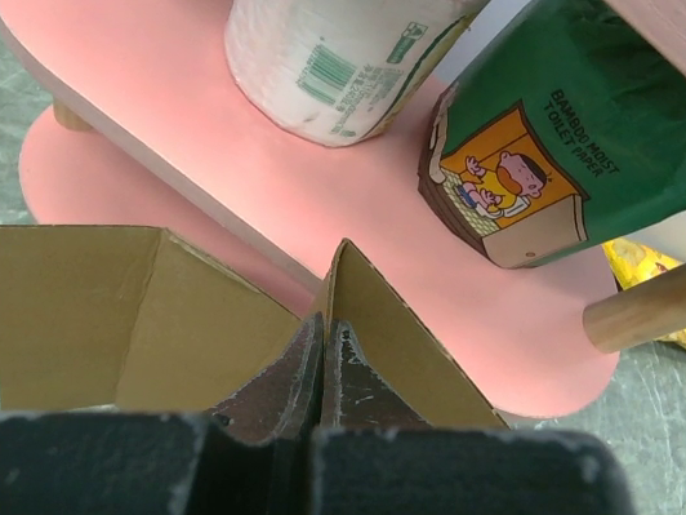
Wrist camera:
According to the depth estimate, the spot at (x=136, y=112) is 8.6 inches from the camera.
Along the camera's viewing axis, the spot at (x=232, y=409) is 3.1 inches out.
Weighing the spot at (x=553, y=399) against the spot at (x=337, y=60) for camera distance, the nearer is the spot at (x=337, y=60).
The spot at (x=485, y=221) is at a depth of 9.9 inches.
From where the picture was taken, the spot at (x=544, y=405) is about 9.8 inches away.
